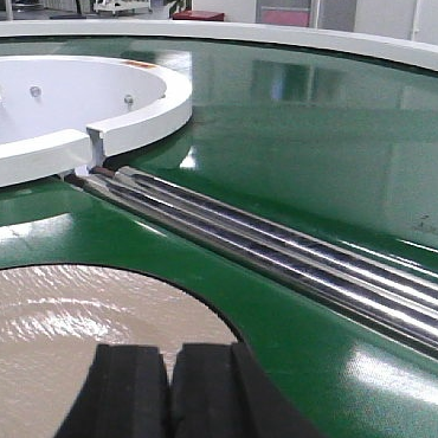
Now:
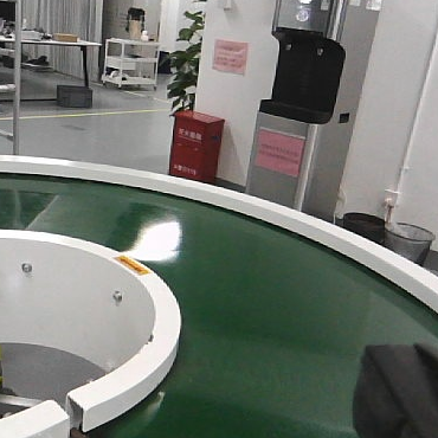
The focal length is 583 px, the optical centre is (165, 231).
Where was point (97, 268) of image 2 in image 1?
[106, 76]
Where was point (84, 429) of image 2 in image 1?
[107, 154]
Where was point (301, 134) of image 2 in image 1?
[304, 6]
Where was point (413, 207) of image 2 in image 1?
hidden
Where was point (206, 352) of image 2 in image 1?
[223, 116]
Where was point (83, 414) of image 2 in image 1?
[102, 137]
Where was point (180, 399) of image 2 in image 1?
[201, 141]
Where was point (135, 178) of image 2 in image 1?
[136, 27]
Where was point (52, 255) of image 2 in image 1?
[59, 73]
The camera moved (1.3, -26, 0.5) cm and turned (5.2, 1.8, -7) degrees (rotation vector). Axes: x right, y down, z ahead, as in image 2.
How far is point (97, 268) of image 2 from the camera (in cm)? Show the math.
Match in image 1: (106, 76)
Lens distortion: small
Corrected for the turn = (106, 76) rotated by (-5.2, -1.8, 7) degrees = (105, 124)
Disparity in y = 124 - 268 = -144 px
Pixels from centre = 124 - 231 = -107 px
Depth = (focal length * move down - pixels from centre * move ahead) / disparity = (583 * (-26) - (-107) * 0.5) / (-144) = (-15158 - (-53.5)) / (-144) = -15104.5 / (-144) = 104.9 cm
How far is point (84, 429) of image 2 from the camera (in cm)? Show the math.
Match in image 1: (107, 154)
Lens distortion: small
Corrected for the turn = (107, 154) rotated by (-5.2, -1.8, 7) degrees = (96, 199)
Disparity in y = 199 - 429 = -230 px
Pixels from centre = 199 - 231 = -32 px
Depth = (focal length * move down - pixels from centre * move ahead) / disparity = (583 * (-26) - (-32) * 0.5) / (-230) = (-15158 - (-16)) / (-230) = -15142 / (-230) = 65.8 cm
